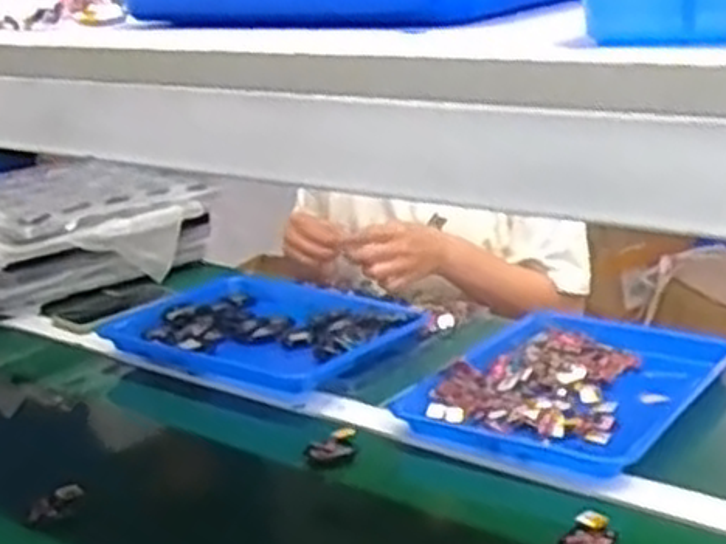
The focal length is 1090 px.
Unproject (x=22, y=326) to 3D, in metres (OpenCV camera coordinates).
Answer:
(-0.427, 0.070, 1.365)

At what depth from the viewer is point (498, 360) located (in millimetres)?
1108

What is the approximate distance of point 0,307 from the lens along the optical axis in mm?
1350

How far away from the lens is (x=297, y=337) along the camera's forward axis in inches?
47.38

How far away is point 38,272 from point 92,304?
88 millimetres

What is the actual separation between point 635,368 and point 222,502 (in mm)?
1260

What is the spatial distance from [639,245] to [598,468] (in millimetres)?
1929

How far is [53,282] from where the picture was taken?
1.379m

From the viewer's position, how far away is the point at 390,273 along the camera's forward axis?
1.277 m

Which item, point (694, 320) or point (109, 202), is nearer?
point (109, 202)

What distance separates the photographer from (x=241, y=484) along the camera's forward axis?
2.162 m

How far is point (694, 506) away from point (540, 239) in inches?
21.08

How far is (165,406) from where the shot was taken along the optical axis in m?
1.226

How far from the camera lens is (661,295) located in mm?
2537

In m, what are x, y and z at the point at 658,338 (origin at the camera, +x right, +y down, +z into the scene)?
(0.314, 0.073, 1.157)

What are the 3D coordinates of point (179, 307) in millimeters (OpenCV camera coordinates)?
(-215, 44, 1275)

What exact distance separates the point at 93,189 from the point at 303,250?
315 mm

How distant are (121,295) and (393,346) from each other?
0.462 metres

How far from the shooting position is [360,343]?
3.770ft
